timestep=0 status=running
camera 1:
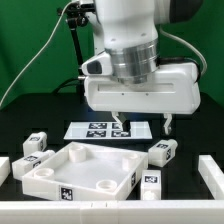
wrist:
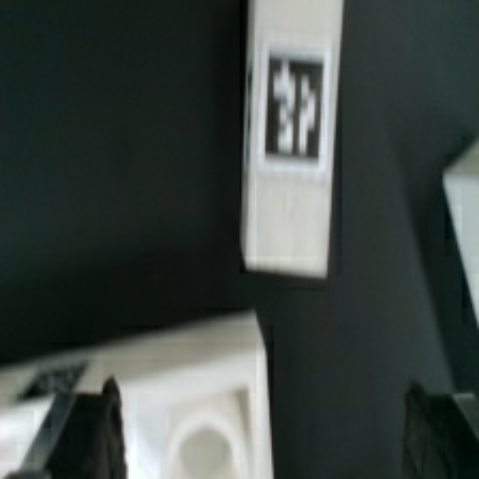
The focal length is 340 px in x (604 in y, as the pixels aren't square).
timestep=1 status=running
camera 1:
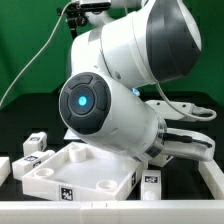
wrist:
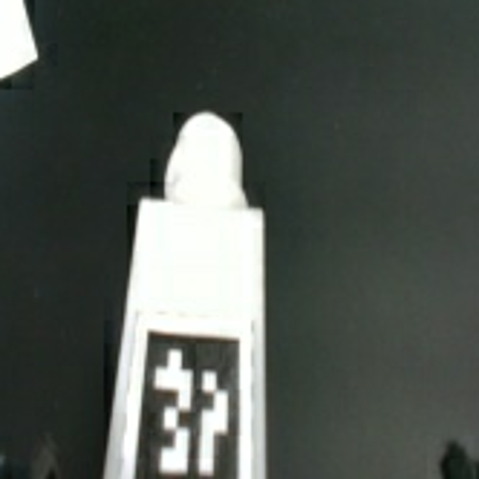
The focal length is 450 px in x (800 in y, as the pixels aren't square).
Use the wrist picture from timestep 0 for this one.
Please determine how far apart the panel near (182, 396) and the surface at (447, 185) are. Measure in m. 0.129
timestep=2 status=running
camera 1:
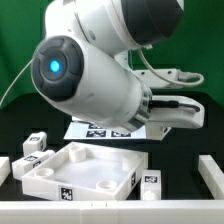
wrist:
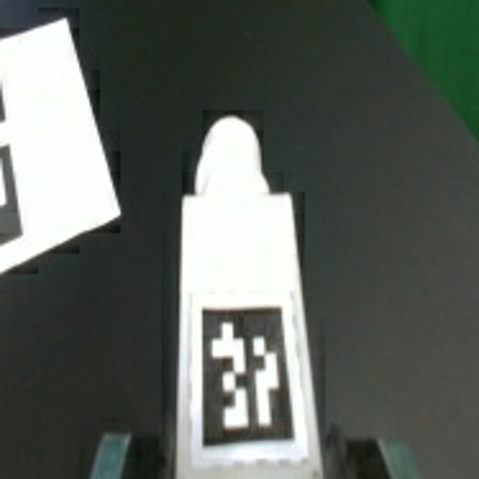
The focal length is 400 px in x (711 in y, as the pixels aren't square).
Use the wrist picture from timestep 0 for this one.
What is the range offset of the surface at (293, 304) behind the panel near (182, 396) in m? 0.026
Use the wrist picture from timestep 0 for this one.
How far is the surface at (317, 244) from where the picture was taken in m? 0.121
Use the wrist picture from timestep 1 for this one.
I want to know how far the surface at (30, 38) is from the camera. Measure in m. 0.179
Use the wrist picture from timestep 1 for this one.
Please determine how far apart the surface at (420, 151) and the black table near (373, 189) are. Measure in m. 0.022
